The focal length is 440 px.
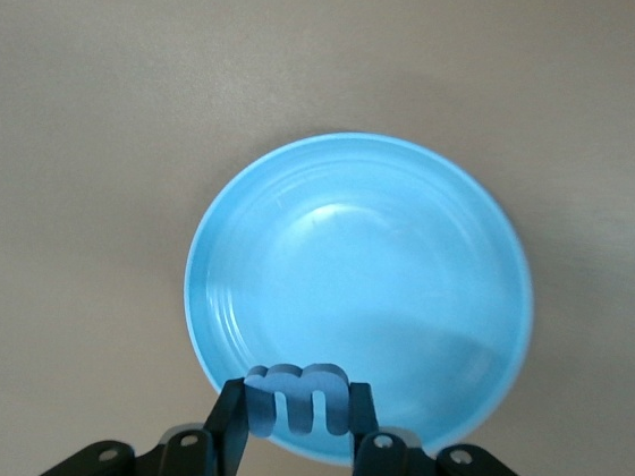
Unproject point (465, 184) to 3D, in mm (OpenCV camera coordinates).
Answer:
(78, -28, 232)

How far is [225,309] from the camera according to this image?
0.907 feet

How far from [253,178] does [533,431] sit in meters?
0.238

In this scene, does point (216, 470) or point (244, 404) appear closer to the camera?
point (216, 470)

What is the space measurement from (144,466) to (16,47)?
0.288 metres

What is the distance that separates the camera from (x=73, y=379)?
12.60 inches

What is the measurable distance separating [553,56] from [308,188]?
0.498 feet

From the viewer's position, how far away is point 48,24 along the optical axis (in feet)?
0.914

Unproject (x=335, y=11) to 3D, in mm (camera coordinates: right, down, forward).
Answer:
(10, -128, 252)

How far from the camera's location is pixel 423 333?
26.5cm

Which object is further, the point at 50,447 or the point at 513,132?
the point at 50,447

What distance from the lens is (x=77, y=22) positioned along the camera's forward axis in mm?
275

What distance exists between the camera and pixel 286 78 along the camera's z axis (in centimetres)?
26.2

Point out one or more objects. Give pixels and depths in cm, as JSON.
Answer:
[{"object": "blue plate", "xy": [357, 196], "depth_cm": 25.7}]

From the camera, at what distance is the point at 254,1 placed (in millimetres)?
258

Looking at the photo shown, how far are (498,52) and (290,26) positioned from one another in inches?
4.61

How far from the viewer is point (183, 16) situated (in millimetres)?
265

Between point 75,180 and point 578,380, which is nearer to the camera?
point 578,380
